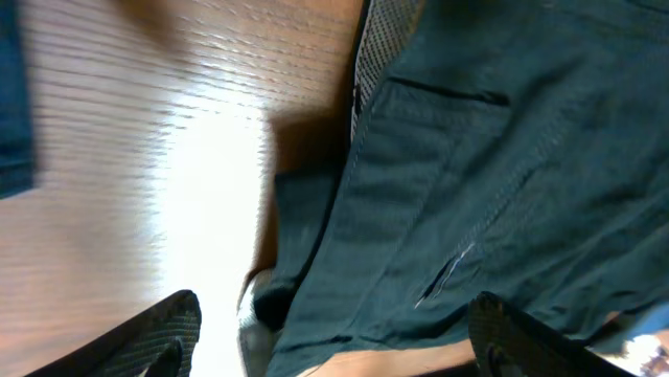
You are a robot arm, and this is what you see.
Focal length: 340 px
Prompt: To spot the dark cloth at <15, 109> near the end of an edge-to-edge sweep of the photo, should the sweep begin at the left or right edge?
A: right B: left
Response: A

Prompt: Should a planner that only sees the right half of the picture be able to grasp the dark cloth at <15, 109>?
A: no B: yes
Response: A

